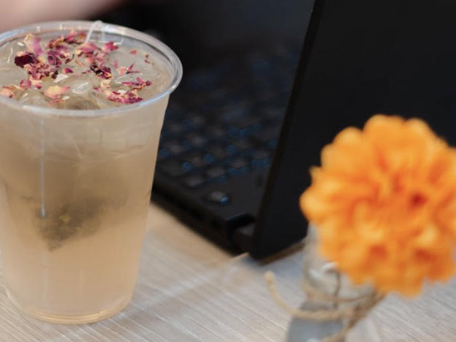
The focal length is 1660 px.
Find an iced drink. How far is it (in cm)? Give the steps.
Pixel: (73, 160)
Endpoints: (69, 321), (77, 22)
Apparent size = √((77 − 69)² + (321 − 22)²) = 299 px
Real size ≈ 13.2 cm
Depth = focal length × real size ÷ apparent size = 1660 × 13.2 ÷ 299 = 73.3 cm
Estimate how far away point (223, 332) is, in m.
0.751
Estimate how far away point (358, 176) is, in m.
0.618
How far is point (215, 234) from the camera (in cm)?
81.4
